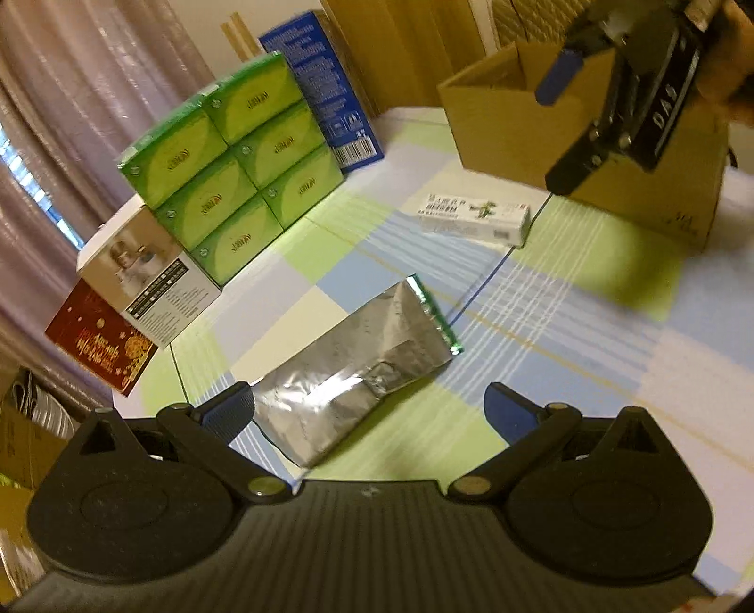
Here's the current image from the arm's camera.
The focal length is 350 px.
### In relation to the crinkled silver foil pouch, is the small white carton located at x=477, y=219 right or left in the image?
right

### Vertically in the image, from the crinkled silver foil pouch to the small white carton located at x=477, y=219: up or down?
up

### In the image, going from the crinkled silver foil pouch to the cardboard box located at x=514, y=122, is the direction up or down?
up

